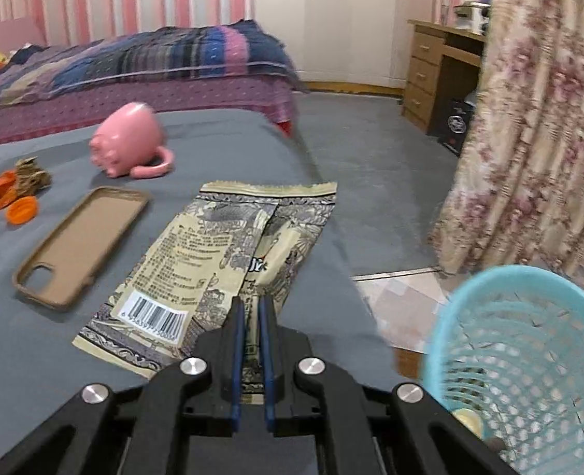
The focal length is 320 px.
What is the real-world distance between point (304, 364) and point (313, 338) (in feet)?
0.403

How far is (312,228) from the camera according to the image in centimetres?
15.6

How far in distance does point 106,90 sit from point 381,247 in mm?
1177

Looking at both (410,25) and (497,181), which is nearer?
(497,181)

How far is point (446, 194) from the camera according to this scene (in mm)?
1336

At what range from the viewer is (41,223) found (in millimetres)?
255

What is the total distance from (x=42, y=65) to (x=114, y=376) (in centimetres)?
198.3

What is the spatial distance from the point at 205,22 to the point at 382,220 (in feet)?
8.468

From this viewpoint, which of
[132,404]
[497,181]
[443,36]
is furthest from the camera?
[443,36]

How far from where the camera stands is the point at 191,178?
32.8 cm

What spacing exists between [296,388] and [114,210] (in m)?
0.272

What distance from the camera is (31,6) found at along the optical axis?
174.6cm

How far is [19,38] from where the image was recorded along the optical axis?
1663 millimetres

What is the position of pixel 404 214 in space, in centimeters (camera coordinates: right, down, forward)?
(44.0, -8.5, 119.1)

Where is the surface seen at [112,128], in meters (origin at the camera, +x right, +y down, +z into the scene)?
(-0.198, -0.122, 0.301)

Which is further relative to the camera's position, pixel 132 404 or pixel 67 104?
pixel 67 104

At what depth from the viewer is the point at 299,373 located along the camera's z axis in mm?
76

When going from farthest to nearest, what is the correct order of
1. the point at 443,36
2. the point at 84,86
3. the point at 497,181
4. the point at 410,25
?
the point at 410,25, the point at 443,36, the point at 84,86, the point at 497,181

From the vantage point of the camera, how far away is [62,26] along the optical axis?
2030 mm

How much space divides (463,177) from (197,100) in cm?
95.9

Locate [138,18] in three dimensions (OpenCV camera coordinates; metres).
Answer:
(-1.389, -2.078, 2.244)

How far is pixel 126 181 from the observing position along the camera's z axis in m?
0.325

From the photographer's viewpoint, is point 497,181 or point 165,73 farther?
point 165,73
